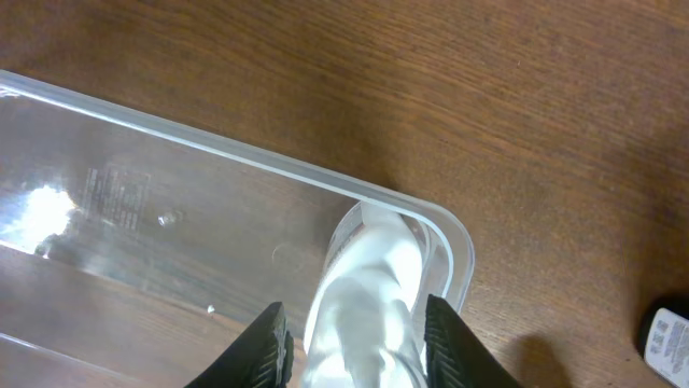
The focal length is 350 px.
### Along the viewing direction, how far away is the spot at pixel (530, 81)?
20.3 cm

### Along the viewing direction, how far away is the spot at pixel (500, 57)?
20.3 cm

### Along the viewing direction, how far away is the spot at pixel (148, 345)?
24.3 cm

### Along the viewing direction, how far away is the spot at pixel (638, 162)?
20.3 cm

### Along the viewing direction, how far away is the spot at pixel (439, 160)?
21.2 cm

